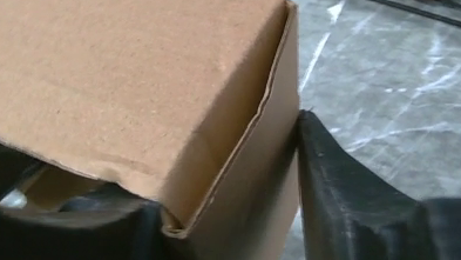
- Give the straight-line distance between the box near [144, 78] and the tool tip. Measure in millimeters.
- I estimate 56 millimetres.
